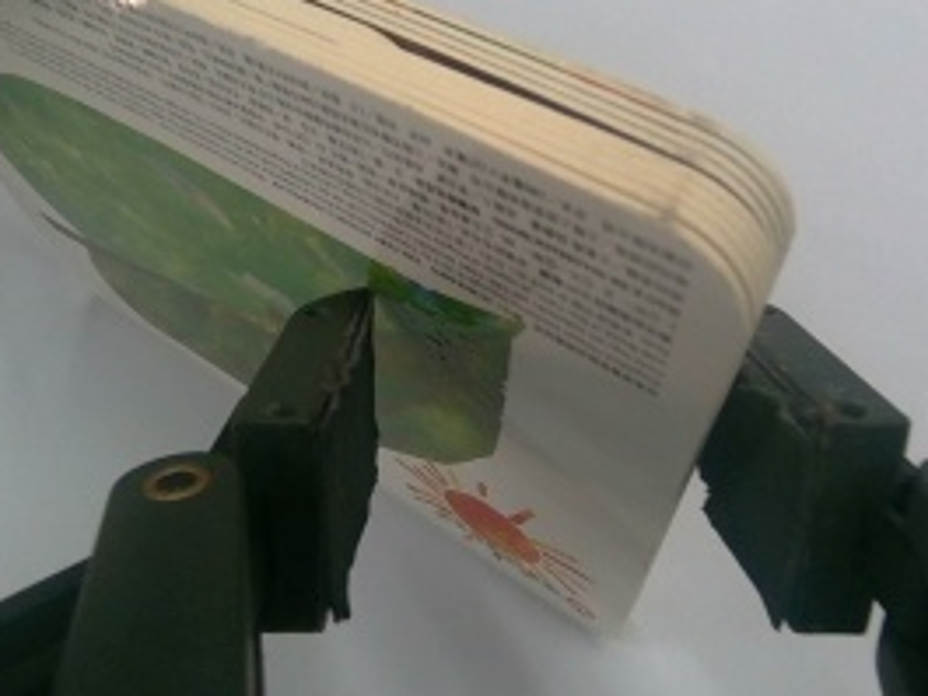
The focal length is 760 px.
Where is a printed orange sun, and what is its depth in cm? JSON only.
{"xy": [488, 526], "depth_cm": 15.7}
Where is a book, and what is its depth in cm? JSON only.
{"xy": [271, 141], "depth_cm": 8.6}
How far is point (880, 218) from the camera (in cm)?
22.3
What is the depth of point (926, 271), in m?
0.211
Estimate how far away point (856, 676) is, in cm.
15.3
